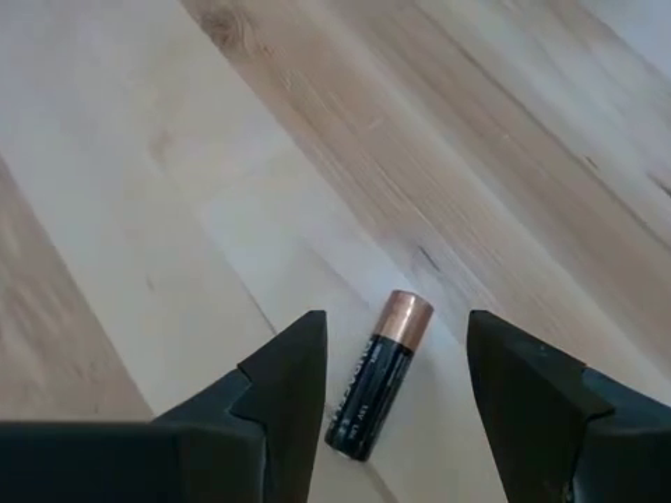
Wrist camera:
Planning a pinch grasp: is the copper-topped black battery narrower than the 2.5 centimeters finger gap? True or false? Answer: true
